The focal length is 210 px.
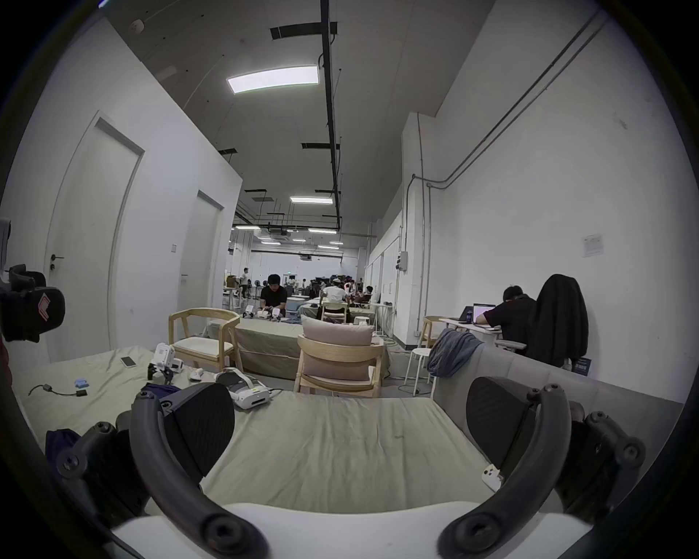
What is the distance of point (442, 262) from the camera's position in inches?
142.67

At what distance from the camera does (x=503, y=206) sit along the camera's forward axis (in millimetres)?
1997

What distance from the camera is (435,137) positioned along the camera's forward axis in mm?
3864

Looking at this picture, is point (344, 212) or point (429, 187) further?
point (344, 212)

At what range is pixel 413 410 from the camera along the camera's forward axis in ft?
2.721

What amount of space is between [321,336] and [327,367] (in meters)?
0.220

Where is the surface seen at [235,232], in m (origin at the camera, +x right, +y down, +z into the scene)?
(-4.549, -1.904, 7.282)

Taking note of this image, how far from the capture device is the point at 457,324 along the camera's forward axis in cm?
206.1

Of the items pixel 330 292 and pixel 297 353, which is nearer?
pixel 297 353

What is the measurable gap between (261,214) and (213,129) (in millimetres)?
4658

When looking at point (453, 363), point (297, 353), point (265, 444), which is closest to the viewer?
point (265, 444)

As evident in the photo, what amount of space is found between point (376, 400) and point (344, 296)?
419.6 centimetres

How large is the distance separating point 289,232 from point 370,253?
10.765 ft

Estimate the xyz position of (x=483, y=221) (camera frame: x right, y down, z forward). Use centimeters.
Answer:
(190.0, -83.6, 247.0)

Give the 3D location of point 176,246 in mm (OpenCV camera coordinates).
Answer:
(-2383, -466, 2181)

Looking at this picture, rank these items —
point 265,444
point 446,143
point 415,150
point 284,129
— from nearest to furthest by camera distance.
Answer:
point 265,444 < point 446,143 < point 415,150 < point 284,129

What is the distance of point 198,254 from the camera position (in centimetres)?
280.0

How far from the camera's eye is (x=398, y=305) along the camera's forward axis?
4427 mm

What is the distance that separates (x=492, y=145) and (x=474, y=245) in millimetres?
1536

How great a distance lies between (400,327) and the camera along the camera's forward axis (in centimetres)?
410.6

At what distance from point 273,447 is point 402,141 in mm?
6282

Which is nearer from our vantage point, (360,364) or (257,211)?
(360,364)

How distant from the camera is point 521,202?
1.661m
